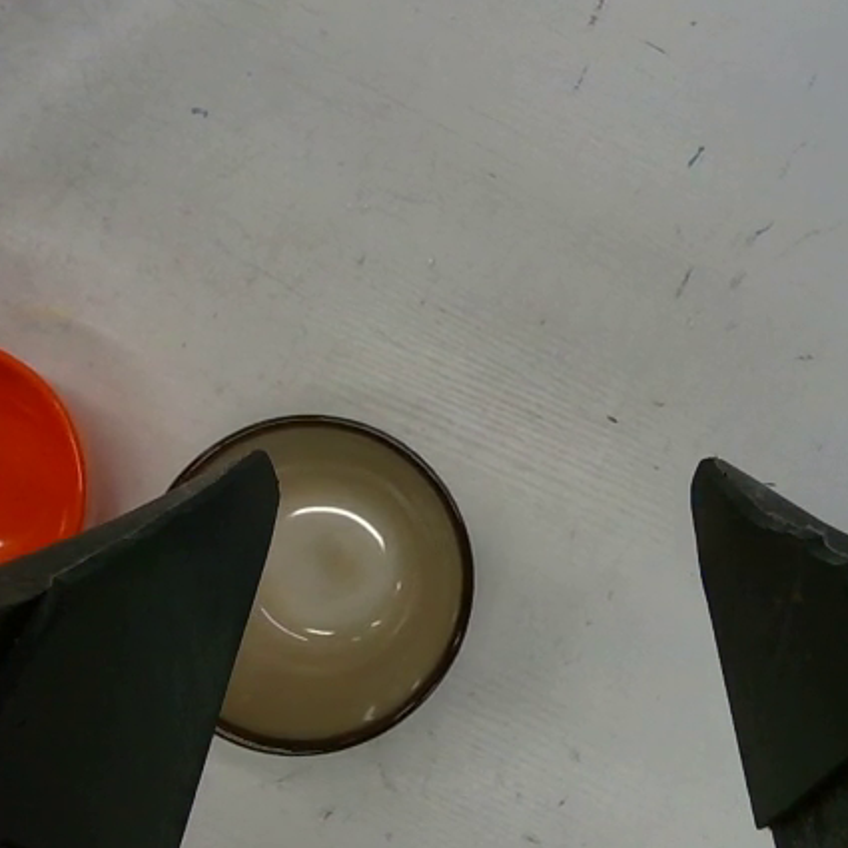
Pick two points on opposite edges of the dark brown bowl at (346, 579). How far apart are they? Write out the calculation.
Actual size ≈ 11.1 cm
Opposite edges: (300, 415), (365, 740)
Apparent size = √((365 - 300)² + (740 - 415)²) = 331 px
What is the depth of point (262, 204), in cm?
33.5
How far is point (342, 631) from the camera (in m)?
0.306
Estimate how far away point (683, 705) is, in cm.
32.5
